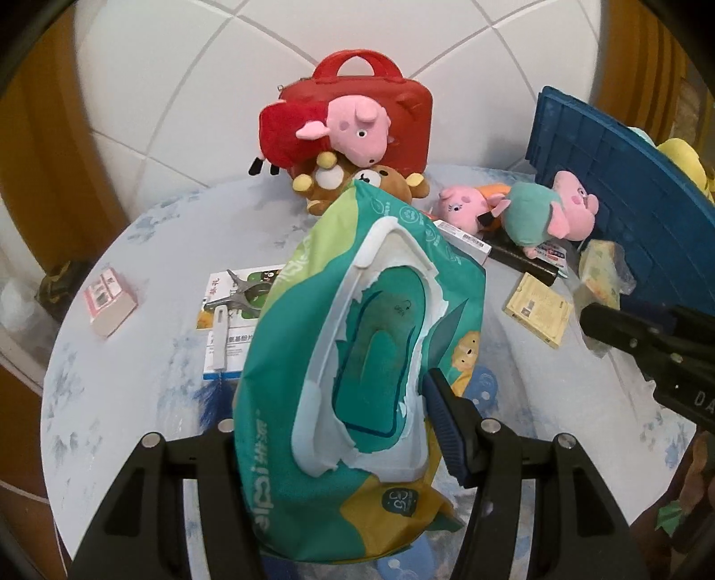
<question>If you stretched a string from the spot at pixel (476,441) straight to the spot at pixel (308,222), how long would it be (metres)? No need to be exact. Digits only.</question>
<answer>0.46</answer>
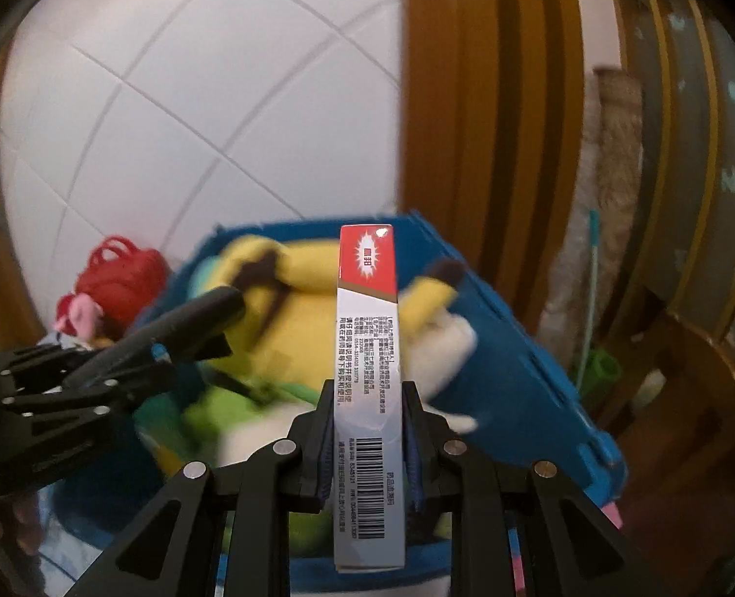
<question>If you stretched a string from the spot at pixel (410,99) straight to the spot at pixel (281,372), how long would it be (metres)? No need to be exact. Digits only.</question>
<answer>0.59</answer>
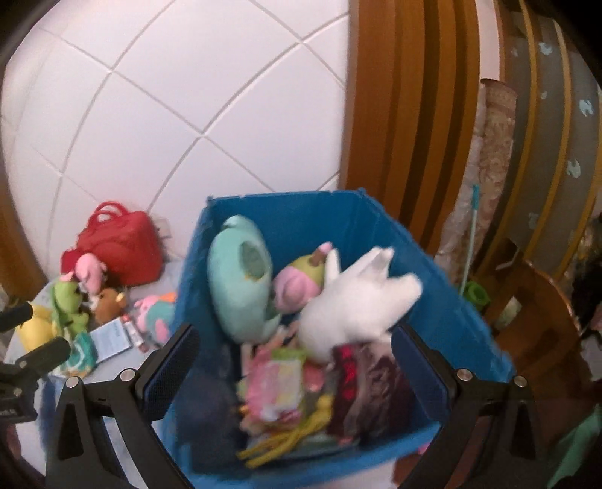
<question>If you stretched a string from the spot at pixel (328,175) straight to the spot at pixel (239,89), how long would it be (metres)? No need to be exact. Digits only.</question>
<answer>0.41</answer>
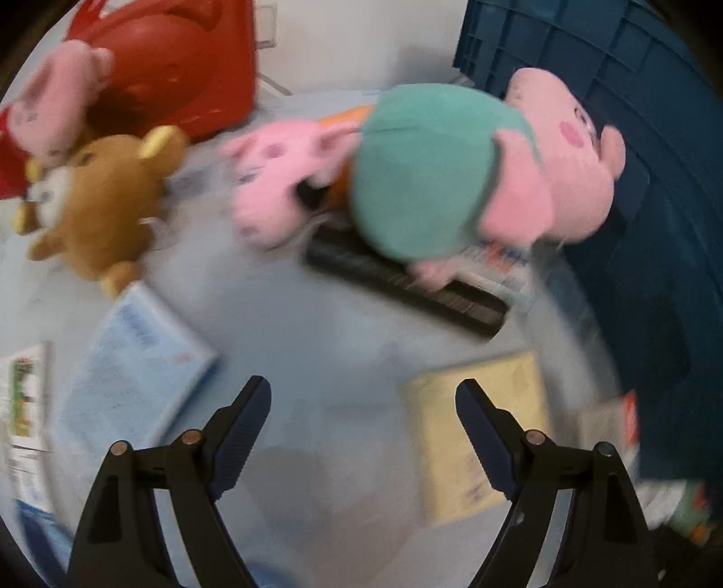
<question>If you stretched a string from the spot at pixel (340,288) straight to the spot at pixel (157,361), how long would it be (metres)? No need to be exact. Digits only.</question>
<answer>0.14</answer>
